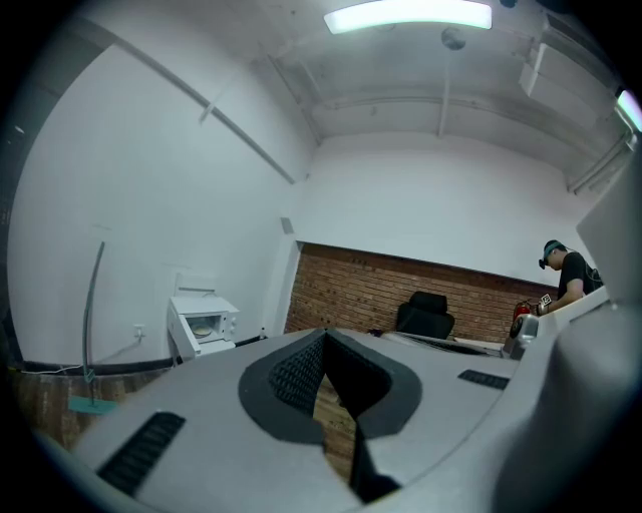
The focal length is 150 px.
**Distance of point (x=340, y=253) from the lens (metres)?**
1.752 m

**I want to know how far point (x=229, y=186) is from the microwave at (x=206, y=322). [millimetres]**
1135 mm

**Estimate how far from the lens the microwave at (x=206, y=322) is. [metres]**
0.968 m

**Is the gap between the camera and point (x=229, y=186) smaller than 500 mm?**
No

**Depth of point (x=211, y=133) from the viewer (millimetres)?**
832 mm

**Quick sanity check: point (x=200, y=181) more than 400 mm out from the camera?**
Yes

